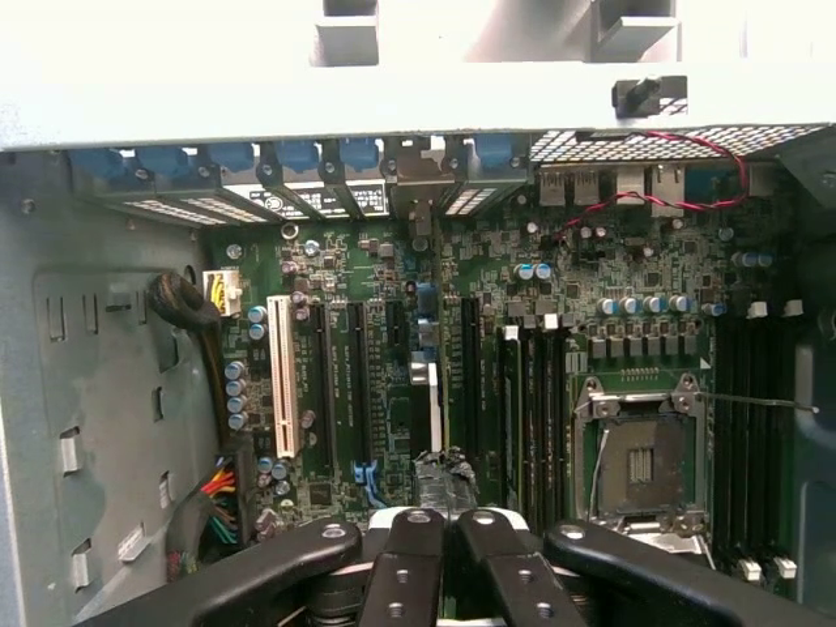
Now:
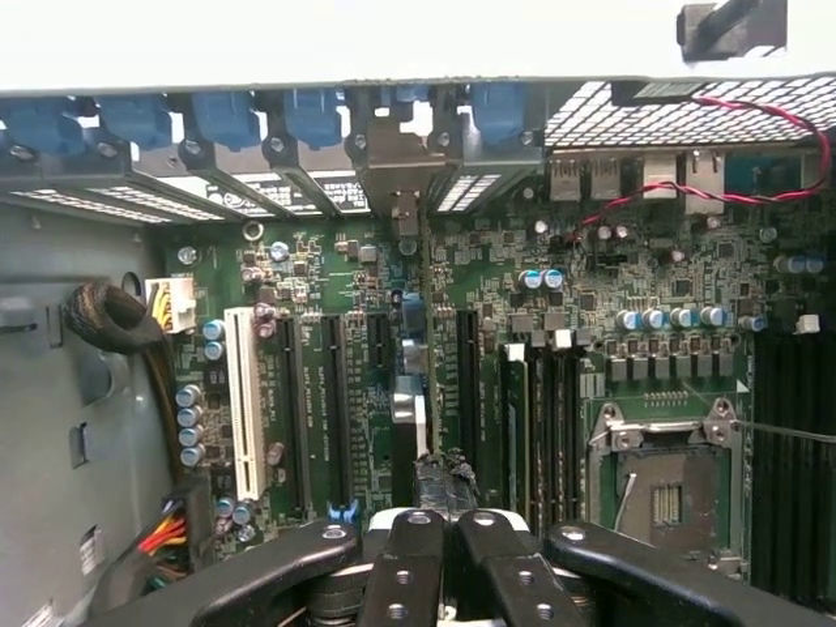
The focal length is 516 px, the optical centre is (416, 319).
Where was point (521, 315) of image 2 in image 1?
[516, 302]
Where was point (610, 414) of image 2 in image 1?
[592, 387]
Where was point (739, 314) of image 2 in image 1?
[702, 301]
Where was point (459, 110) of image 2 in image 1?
[464, 141]
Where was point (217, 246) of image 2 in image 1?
[259, 243]
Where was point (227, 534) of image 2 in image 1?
[267, 489]
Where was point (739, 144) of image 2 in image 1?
[695, 159]
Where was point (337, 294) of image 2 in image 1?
[360, 284]
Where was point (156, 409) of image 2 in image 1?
[207, 381]
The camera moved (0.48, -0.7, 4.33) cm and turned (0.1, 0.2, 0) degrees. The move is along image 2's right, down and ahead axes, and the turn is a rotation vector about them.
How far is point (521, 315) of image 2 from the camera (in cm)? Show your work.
Same point in image 1: (516, 302)
Lens distortion: small
Corrected for the turn = (516, 302) rotated by (-0.1, -0.2, 0) degrees = (514, 303)
Shift in y = 303 − 315 = -12 px
Pixels from centre = 303 − 319 = -16 px
Depth = (focal length × move down − pixels from centre × move ahead) / shift = (516 × (-0.7) − (-16) × 4.33) / (-12) = (-361.2 − (-69.28)) / (-12) = -291.92 / (-12) = 24.3 cm
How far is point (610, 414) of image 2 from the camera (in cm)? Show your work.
Same point in image 1: (592, 387)
Lens distortion: small
Corrected for the turn = (592, 387) rotated by (-0.1, -0.2, 0) degrees = (590, 388)
Shift in y = 388 − 414 = -26 px
Pixels from centre = 388 − 319 = 69 px
Depth = (focal length × move down − pixels from centre × move ahead) / shift = (516 × (-0.7) − 69 × 4.33) / (-26) = (-361.2 − 298.77) / (-26) = -659.97 / (-26) = 25.4 cm
